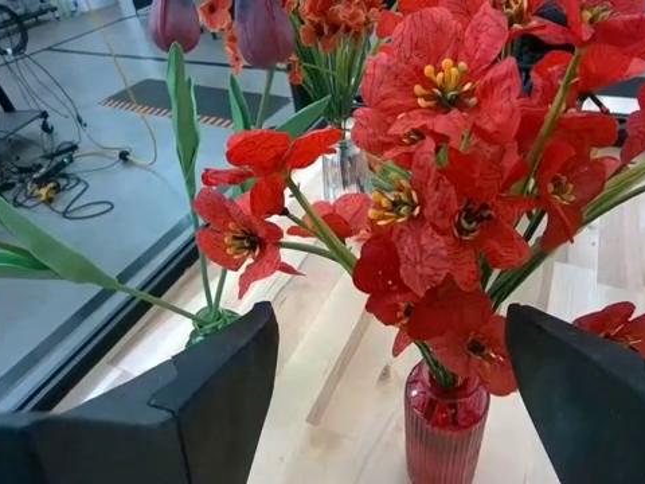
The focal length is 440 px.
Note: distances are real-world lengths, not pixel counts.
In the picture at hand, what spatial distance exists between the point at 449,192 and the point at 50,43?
5.543 meters

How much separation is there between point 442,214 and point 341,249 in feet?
0.155

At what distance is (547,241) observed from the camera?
13.0cm

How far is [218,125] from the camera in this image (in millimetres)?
2777

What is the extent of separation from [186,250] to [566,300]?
0.437 m

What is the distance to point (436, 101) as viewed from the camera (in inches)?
4.22

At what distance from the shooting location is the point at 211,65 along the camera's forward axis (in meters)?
3.594

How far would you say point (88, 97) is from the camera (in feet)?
11.342

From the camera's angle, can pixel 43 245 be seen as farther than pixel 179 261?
No

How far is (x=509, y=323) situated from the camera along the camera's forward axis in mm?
101

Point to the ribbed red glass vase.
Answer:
(444, 429)

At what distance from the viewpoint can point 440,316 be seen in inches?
5.02

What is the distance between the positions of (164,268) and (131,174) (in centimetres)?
221.1

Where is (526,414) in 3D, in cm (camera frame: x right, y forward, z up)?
(16.9, 34.6, -14.3)

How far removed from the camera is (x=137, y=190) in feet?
7.784

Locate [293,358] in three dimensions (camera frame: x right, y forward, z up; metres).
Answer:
(-0.027, 0.424, -0.113)

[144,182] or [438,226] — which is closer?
[438,226]

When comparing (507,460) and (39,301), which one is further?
(39,301)
